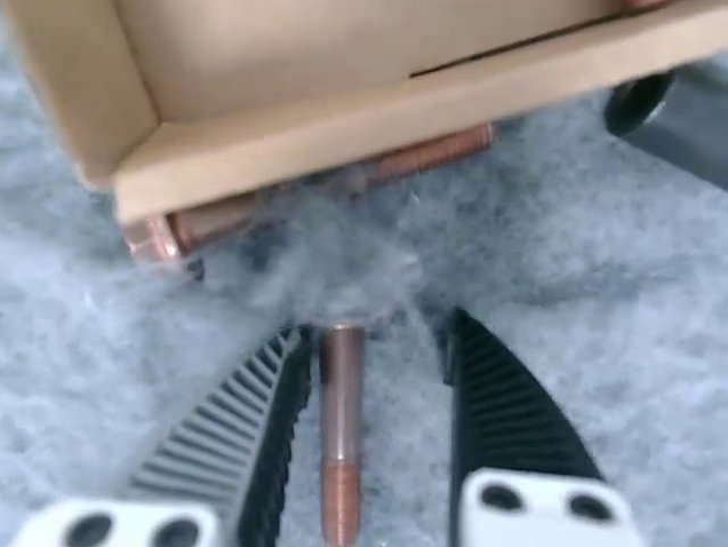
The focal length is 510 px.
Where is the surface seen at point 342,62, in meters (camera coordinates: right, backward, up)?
(-0.004, -0.105, 0.043)

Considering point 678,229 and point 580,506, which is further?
point 678,229

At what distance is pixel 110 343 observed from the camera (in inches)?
4.72

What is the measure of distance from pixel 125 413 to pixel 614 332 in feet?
0.395

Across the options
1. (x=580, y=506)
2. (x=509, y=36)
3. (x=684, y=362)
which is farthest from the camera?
(x=684, y=362)

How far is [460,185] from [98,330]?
0.291ft

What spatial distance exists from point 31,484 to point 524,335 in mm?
127

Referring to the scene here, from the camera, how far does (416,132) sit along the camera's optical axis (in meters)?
0.076

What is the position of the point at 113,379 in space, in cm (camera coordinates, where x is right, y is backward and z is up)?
(-5.9, -12.2, -2.5)

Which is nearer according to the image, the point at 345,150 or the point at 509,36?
the point at 345,150

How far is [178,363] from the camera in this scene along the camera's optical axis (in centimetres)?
12.2

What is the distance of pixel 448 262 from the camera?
0.119 metres

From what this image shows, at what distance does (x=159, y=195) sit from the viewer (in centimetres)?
7.8

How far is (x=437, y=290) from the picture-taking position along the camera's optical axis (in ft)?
0.397

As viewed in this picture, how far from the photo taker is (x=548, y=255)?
120 mm

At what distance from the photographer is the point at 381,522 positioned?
0.138 m

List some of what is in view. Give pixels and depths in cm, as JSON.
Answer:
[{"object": "bolt", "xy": [341, 444], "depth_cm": 12.4}]

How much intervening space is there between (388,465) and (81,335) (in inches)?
3.17
